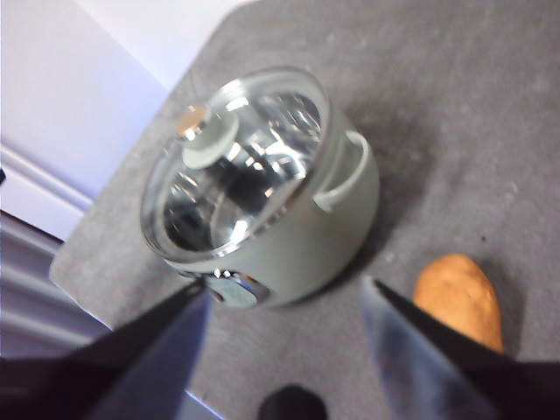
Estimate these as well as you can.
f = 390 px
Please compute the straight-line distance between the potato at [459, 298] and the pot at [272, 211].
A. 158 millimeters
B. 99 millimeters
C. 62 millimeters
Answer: A.
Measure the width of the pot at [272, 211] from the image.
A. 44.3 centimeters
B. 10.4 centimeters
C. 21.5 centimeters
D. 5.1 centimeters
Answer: C.
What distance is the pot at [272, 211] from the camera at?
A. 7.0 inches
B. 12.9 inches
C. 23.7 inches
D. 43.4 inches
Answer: B.
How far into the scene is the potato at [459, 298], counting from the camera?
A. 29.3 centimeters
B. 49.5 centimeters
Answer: A.
